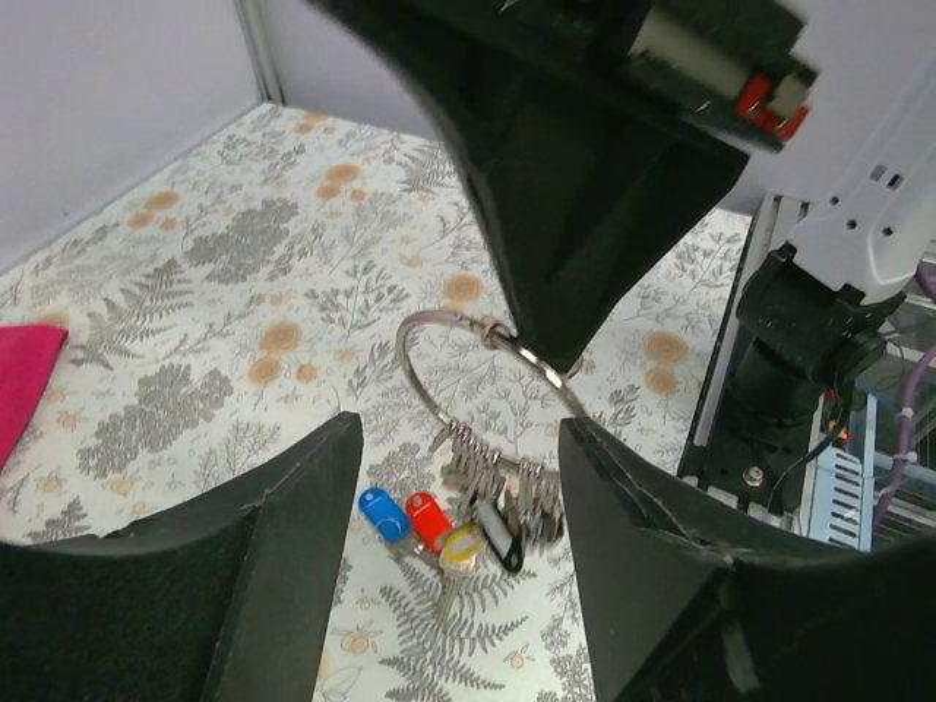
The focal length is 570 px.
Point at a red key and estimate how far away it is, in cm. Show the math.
Location: (430, 522)
Opposite edges: (415, 532), (444, 510)
Span in pixels = sqrt((444 - 415)**2 + (532 - 510)**2) = 36 px
Actual span ~ 2.5 cm
Distance from the camera = focal length * actual span / span in pixels = 570 * 2.5 / 36 = 39.6 cm
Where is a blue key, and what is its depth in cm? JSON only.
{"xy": [375, 503], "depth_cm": 41.6}
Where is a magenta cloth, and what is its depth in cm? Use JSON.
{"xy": [31, 347], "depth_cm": 51.1}
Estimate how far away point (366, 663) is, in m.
0.353
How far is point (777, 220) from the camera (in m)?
0.631
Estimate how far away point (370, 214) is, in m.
0.658
